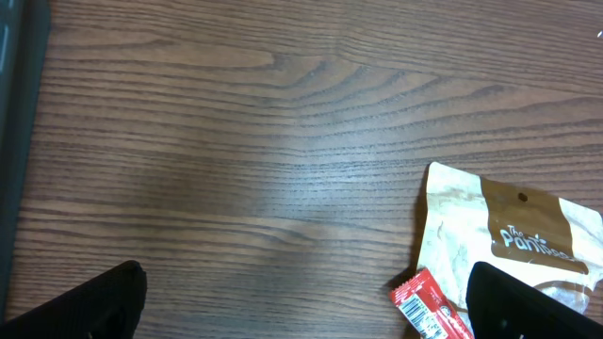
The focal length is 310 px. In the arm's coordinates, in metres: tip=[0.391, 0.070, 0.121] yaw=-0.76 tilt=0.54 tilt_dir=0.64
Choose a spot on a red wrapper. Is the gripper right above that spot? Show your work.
Red wrapper: at (421, 302)
Where the gripper would land: (282, 230)
Gap right in the picture ~ 0.096 m
Gap up in the picture ~ -0.048 m
Picture right, in the arm's axes = (cos(yaw), sin(yaw)) = (cos(-0.76), sin(-0.76)) = (0.725, -0.689)
Picture up, in the arm's axes = (-sin(yaw), cos(yaw)) = (0.689, 0.725)
Move = gap right * picture right + gap up * picture up = 0.096 * (0.725, -0.689) + (-0.048) * (0.689, 0.725) = (0.037, -0.101) m
New position = tip + move = (0.391, 0.070) + (0.037, -0.101) = (0.428, -0.031) m
Distance to move = sqrt(0.037**2 + (-0.101)**2) = 0.108 m
Lined up (within 0.02 m)? 0.108 >= 0.02, so no
